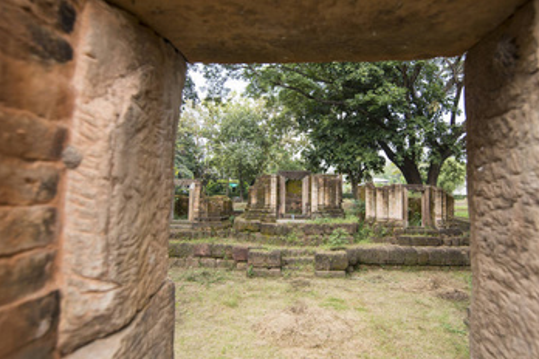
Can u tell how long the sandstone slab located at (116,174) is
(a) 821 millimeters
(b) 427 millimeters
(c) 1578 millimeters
(a)
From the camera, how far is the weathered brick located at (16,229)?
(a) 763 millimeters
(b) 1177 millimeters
(a)
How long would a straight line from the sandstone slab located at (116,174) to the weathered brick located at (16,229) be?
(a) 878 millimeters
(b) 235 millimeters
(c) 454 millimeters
(b)
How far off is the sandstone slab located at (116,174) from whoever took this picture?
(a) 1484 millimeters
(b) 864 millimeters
(b)
